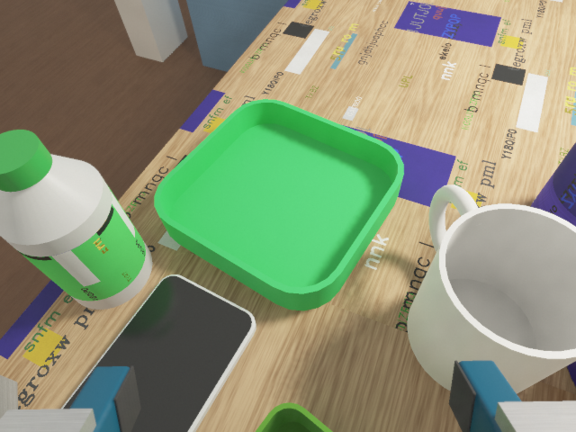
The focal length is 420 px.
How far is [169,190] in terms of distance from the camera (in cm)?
31.8

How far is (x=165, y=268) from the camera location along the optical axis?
304 millimetres

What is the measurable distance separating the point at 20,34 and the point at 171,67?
0.711m

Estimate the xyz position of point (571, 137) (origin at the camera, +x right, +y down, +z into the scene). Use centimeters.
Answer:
(24.2, -6.7, 35.5)

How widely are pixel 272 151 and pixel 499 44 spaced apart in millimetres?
276

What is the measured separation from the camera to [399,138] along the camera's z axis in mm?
366

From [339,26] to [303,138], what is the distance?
0.608 feet

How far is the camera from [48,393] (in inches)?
10.17

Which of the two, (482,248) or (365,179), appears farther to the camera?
(365,179)

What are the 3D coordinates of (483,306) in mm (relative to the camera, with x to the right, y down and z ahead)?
(126, 58, 267)

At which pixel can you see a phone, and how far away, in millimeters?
[178, 353], 257 millimeters

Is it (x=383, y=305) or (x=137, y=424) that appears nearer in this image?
(x=137, y=424)

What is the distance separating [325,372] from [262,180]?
0.157 m

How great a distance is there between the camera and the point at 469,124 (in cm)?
37.1

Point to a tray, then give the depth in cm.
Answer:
(282, 201), 32.6 cm

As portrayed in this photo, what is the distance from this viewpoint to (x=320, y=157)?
1.147 ft

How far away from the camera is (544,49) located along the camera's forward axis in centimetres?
42.6

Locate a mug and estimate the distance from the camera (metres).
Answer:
[499, 289], 0.272 metres

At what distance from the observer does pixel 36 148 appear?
0.666 feet

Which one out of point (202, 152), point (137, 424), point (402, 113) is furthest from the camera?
point (402, 113)

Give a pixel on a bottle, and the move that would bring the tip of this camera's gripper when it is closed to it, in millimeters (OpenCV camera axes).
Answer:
(69,223), offset (-117, -50, 87)
